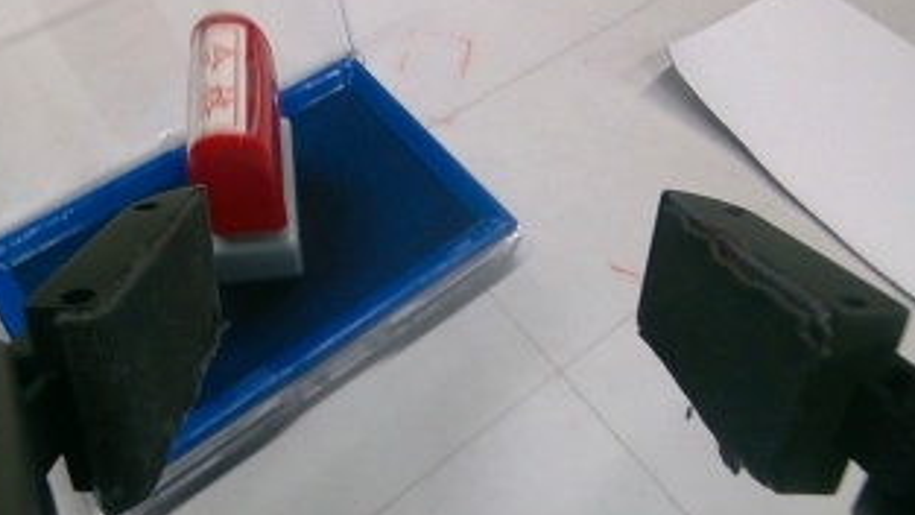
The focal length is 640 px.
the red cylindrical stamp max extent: 51mm
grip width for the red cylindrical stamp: 20mm
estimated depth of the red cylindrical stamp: 135mm
